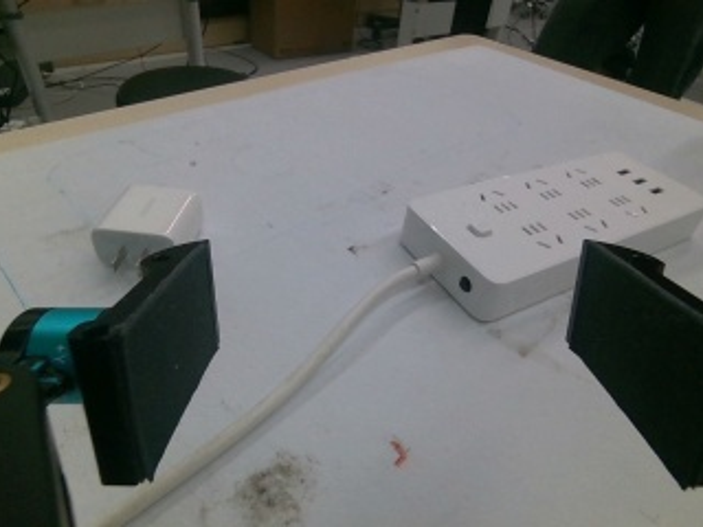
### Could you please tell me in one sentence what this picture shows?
The picture shows a robot gripper's two black fingers over a smudged white table holding a white power strip with its cable and a small white plug adapter.

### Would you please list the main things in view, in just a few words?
Power strip, cable, plug adapter, table, gripper fingers

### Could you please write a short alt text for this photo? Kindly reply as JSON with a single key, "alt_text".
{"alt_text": "A white power strip and a white plug adapter on a marked white tabletop, seen between two black gripper fingers."}

### Tell me the distance from the viewpoint to the adapter at x=148, y=222. Roughly is fine. Spell it out.
twenty-six centimetres

